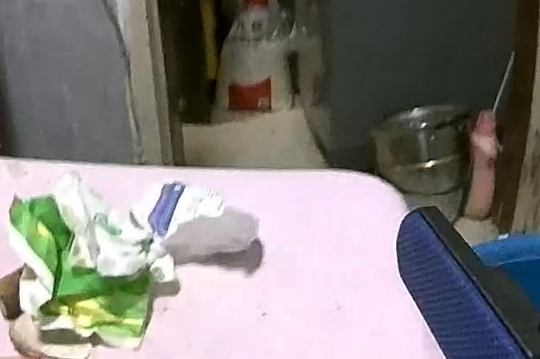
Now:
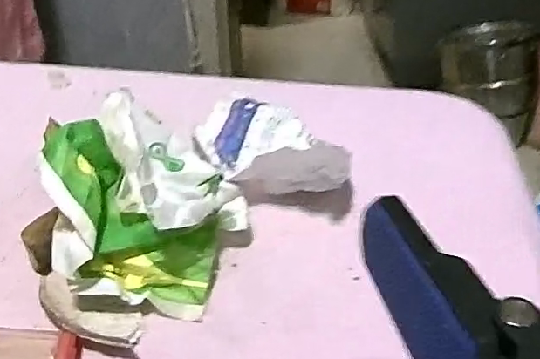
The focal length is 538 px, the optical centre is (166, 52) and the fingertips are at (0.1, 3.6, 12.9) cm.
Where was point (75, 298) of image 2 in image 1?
[38, 333]
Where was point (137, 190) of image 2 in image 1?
[84, 249]
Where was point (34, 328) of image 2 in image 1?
[6, 357]
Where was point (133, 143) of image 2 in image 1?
[81, 213]
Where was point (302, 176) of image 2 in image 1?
[220, 240]
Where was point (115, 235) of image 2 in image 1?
[69, 283]
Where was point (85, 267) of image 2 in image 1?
[45, 306]
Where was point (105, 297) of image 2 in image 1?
[62, 331]
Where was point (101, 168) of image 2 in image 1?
[57, 233]
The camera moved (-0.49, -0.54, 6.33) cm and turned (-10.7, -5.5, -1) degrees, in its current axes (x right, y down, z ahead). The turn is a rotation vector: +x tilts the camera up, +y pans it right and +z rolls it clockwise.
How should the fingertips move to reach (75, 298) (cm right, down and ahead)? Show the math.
Match in image 1: (38, 333)
Lens distortion: too large to triangulate
Depth by eye: about 19.6 cm
Right of the camera: about -3.6 cm
Down from the camera: about 9.8 cm
From the fingertips = (right, down, depth) - fingertips = (-3.6, 9.8, 19.6) - (0.1, 3.6, 12.9) = (-3.7, 6.2, 6.7) cm
Between the fingers? no
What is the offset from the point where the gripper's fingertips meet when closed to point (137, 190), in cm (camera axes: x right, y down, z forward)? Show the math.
Match in image 1: (84, 249)
Lens distortion: too large to triangulate
Depth by eye: about 19.8 cm
Right of the camera = (x - centre x) * depth / focal length = (137 - 166) * 19.8 / 538 = -1.1 cm
Down from the camera = (y - centre y) * depth / focal length = (190 - 52) * 19.8 / 538 = 5.1 cm
From the fingertips = (right, down, depth) - fingertips = (-1.1, 5.1, 19.8) - (0.1, 3.6, 12.9) = (-1.2, 1.5, 6.9) cm
Between the fingers? no
